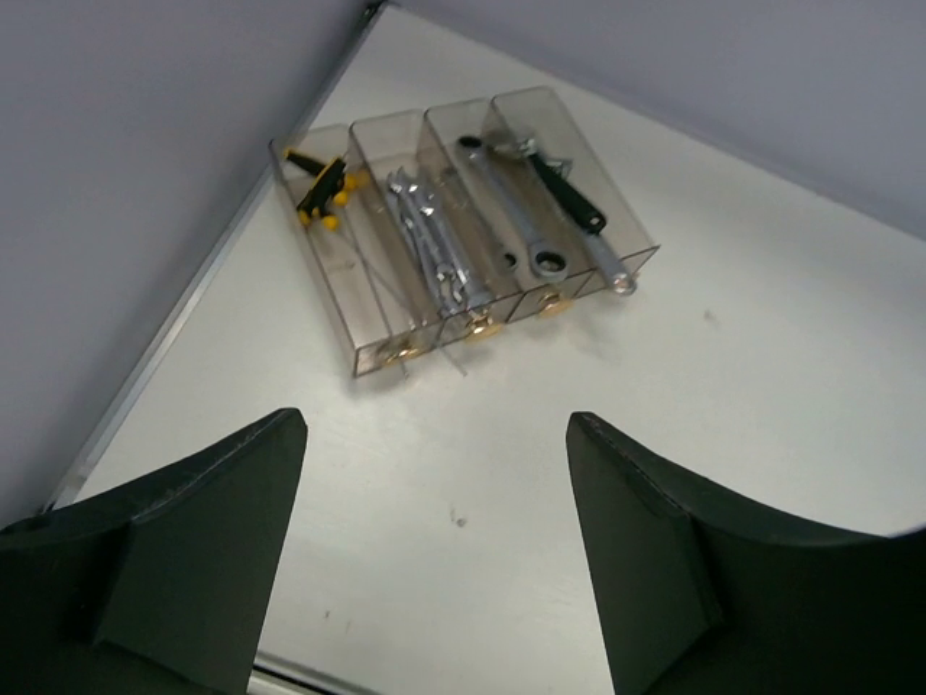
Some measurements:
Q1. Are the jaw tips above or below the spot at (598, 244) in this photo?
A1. below

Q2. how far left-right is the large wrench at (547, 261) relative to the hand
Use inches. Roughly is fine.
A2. 3 right

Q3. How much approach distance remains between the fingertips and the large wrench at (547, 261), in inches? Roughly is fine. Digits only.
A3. 12

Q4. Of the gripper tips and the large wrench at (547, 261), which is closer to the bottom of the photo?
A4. the gripper tips

